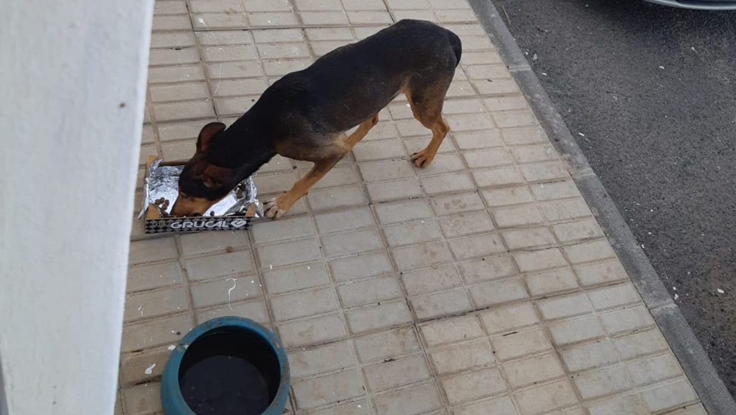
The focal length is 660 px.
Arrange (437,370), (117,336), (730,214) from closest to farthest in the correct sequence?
(117,336), (437,370), (730,214)

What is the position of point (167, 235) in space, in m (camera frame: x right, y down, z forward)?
(-0.98, 0.14, 3.22)

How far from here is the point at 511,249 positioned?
368cm

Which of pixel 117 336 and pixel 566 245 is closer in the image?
pixel 117 336

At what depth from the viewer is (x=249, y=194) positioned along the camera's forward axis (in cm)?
339

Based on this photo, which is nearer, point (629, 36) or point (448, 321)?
point (448, 321)

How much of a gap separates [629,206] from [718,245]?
0.62 m

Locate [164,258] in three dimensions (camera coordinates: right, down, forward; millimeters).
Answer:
(-969, 244, 3140)

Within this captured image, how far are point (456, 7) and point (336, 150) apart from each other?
7.44ft

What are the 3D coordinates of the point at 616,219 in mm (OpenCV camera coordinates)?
(1506, 74, 4007)

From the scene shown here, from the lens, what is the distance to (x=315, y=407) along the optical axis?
2872mm

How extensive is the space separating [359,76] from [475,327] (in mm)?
1369

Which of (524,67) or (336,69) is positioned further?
(524,67)

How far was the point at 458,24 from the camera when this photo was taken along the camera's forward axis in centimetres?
485

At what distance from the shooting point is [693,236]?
427 cm

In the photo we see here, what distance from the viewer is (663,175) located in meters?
4.58

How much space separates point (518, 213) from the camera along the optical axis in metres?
3.86

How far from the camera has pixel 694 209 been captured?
14.6 feet

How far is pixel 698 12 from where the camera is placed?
598 cm

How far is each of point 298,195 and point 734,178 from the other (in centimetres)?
324

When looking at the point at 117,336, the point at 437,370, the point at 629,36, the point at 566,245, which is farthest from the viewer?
the point at 629,36

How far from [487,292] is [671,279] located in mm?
1317

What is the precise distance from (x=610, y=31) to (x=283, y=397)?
435 centimetres
